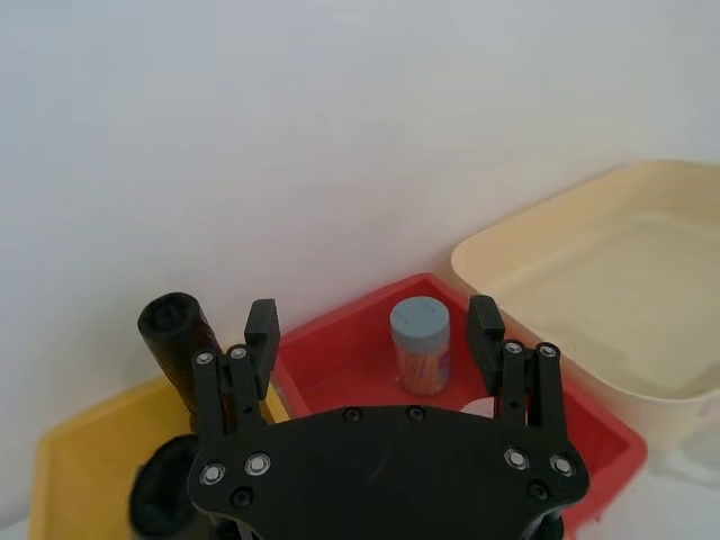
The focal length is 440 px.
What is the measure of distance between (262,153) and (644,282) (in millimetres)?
471

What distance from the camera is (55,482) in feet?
1.11

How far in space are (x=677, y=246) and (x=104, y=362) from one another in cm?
67.1

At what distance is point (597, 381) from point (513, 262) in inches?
9.21

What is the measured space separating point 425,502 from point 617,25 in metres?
0.55

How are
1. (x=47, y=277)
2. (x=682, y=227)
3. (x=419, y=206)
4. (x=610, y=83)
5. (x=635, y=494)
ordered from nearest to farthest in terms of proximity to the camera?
(x=47, y=277), (x=635, y=494), (x=419, y=206), (x=610, y=83), (x=682, y=227)

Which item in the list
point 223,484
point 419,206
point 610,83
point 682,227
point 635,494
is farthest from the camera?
point 682,227

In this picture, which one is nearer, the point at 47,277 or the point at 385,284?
the point at 47,277

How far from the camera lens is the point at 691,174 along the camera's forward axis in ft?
1.92

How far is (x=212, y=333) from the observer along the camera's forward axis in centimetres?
32.0

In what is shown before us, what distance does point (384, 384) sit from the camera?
0.44 metres

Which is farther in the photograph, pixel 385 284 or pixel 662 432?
pixel 385 284

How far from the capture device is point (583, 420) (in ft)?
1.03

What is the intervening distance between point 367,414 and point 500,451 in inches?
1.32

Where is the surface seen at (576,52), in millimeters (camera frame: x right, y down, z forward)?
(225, -228, 454)

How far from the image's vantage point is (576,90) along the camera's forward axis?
48.0 cm

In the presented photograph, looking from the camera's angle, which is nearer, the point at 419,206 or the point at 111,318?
the point at 111,318

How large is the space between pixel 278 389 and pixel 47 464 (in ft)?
0.60

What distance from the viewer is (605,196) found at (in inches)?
22.99

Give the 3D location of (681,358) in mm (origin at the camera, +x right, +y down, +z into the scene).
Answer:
(317, 85, 431)

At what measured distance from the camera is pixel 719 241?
571 mm

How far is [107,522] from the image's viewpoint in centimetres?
35.7

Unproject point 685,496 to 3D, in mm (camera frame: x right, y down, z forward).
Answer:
(249, 172, 335)
